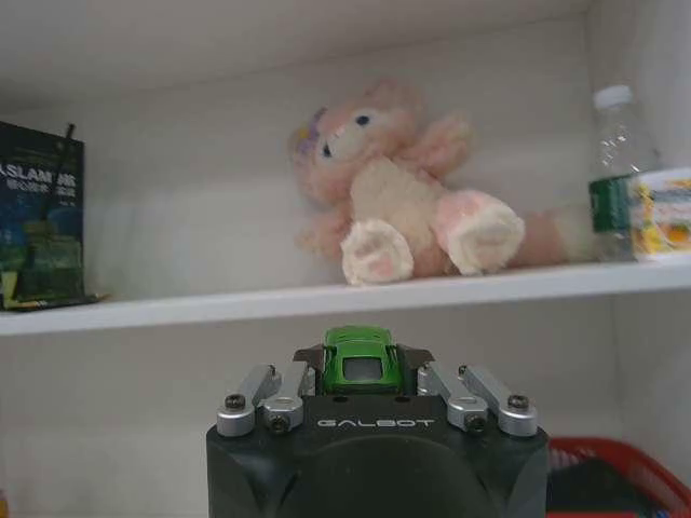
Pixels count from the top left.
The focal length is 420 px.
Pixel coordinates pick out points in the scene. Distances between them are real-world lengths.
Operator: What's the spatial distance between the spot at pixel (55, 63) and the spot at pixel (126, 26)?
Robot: 14.4 centimeters
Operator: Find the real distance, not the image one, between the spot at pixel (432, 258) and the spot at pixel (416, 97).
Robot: 21.9 centimeters
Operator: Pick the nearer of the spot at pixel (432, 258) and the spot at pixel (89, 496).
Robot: The spot at pixel (432, 258)
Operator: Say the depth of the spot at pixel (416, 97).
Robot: 53.4 centimeters
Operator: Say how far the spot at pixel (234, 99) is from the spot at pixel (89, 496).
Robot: 67.7 centimeters
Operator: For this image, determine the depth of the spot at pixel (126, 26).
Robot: 48.7 centimeters
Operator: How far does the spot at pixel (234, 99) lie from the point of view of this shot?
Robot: 62.8 centimeters
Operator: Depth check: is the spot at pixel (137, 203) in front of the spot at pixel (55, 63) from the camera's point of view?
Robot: No
